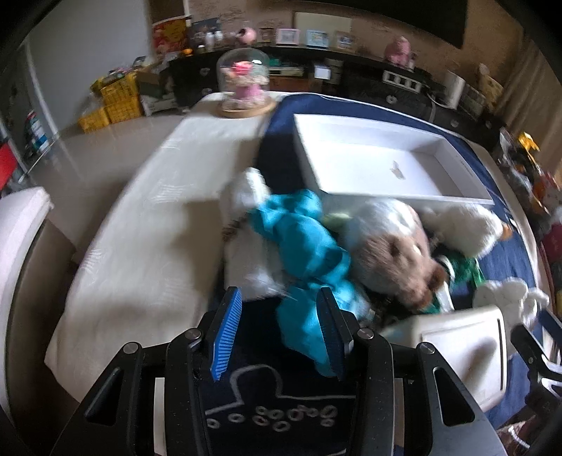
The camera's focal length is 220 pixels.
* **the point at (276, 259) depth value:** 0.163 m
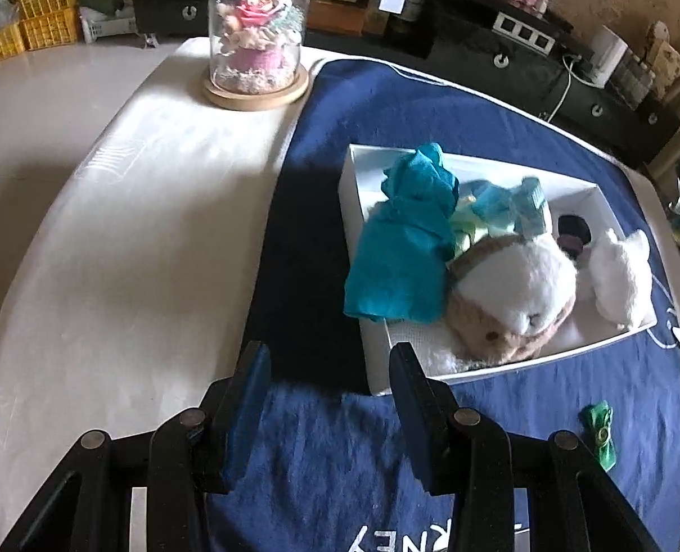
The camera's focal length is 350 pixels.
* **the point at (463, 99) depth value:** 0.408 m
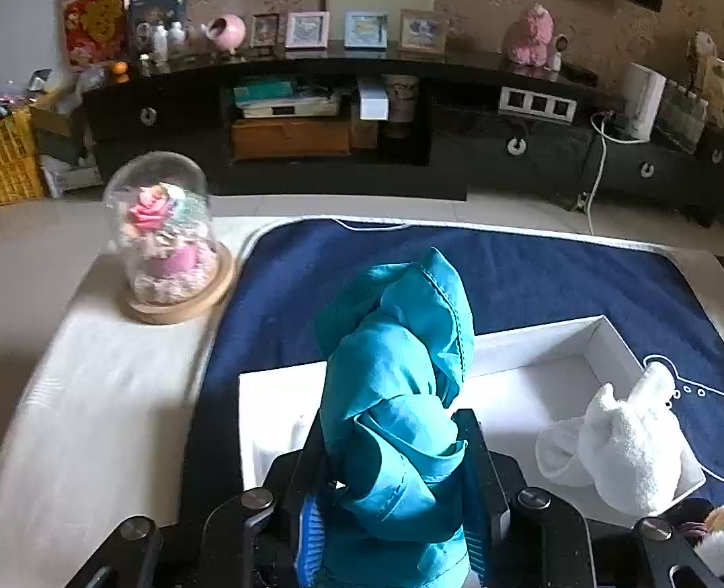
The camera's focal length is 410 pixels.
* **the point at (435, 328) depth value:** 0.108 m
